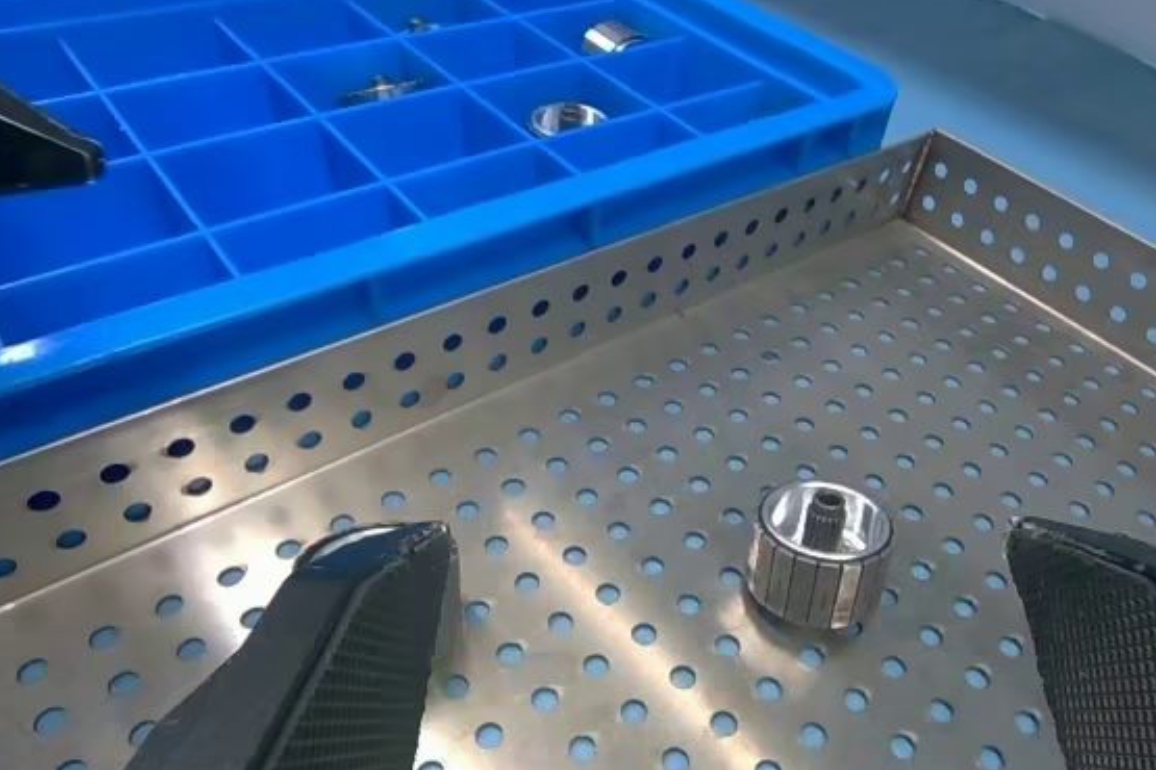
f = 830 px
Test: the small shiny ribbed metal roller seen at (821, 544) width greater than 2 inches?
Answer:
No
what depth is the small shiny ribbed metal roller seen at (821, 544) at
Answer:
Close to 0.214 meters.
